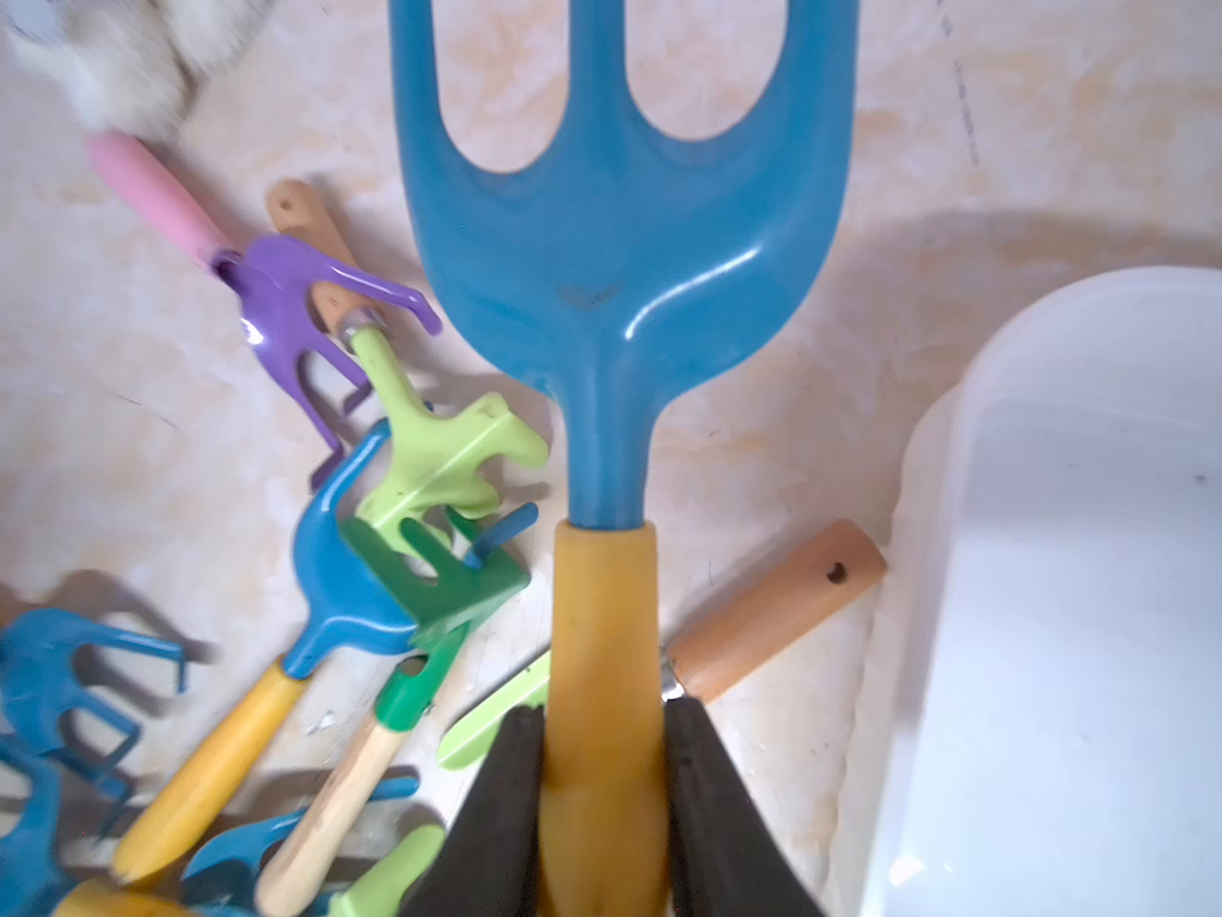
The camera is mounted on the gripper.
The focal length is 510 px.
- Sanity check: how long is the wooden handle at <830, 571> really?
A) 14.4in B) 3.1in C) 1.5in D) 6.7in
- B
